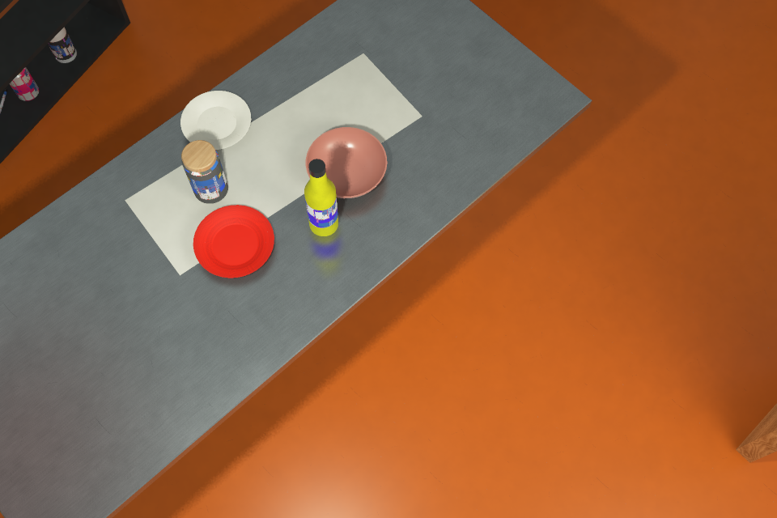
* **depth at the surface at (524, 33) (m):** 2.72
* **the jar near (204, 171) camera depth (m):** 1.60
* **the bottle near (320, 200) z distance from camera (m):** 1.55
